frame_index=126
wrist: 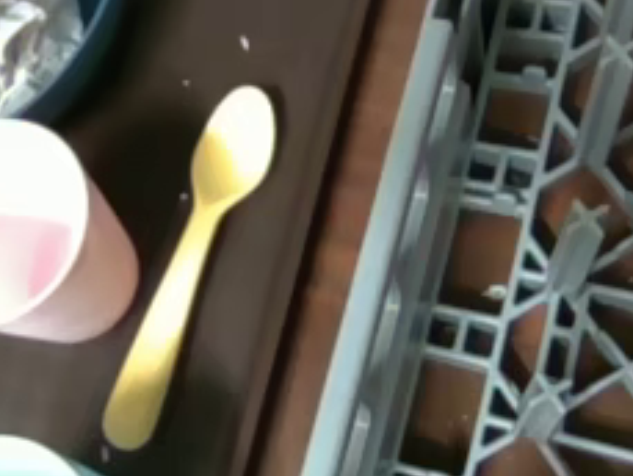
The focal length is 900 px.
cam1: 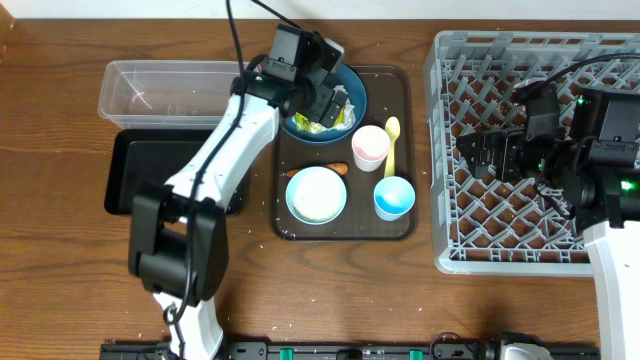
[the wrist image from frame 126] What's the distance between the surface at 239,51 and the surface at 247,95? 3.3 centimeters.
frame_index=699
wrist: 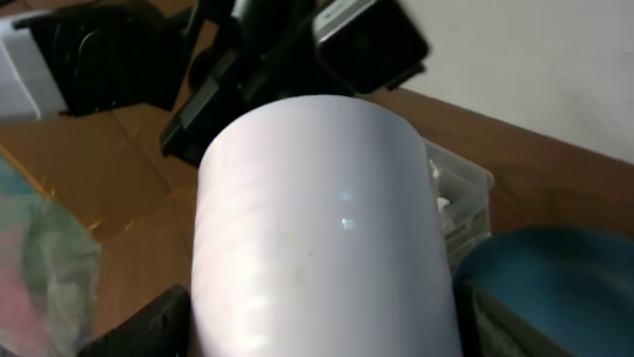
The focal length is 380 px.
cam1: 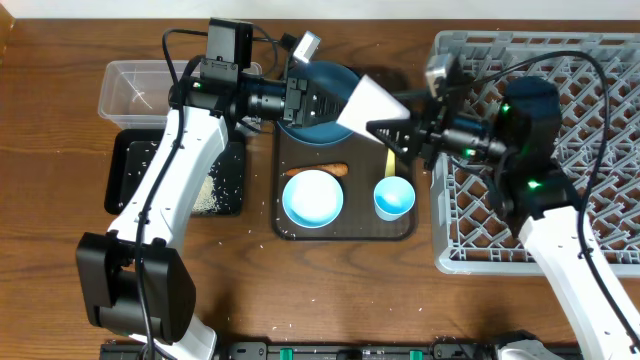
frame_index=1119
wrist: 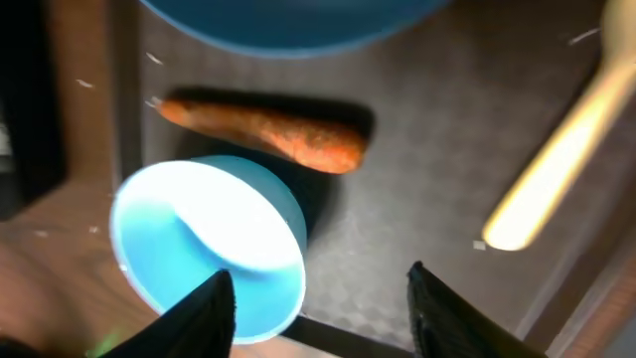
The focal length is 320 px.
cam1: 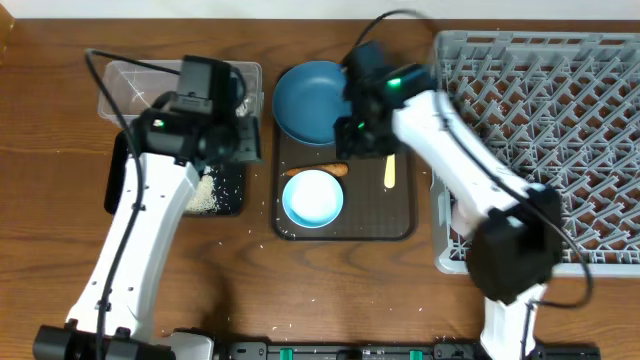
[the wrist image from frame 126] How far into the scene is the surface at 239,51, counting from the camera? 40.9 centimeters.
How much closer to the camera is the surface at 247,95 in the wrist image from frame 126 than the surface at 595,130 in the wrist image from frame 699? 12.5 centimeters.
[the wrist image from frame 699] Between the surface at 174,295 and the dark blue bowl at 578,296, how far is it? 43.5 centimeters.
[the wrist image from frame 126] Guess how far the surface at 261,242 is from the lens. 37.7 centimeters.
